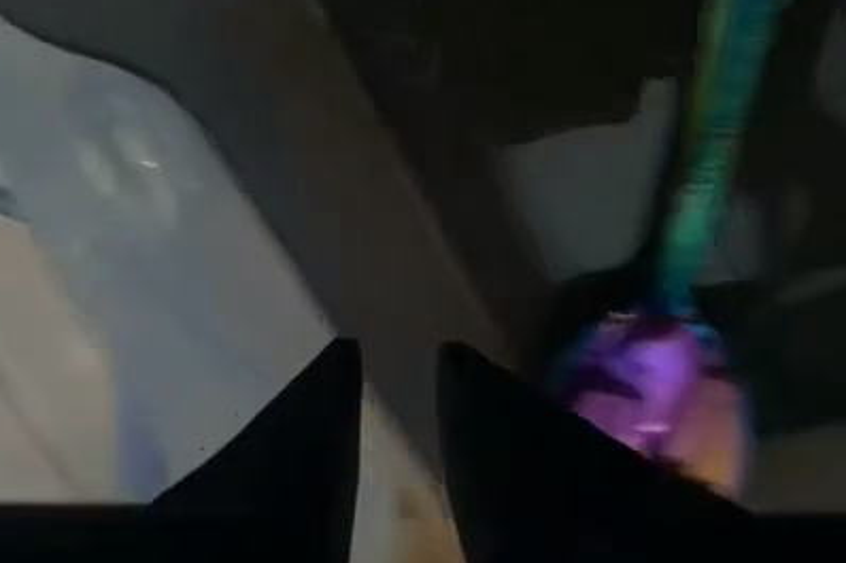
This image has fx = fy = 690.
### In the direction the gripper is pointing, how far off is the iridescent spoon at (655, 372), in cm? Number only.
4.2

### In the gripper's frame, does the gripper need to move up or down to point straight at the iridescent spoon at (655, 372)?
down

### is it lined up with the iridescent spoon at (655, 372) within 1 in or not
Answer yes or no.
No

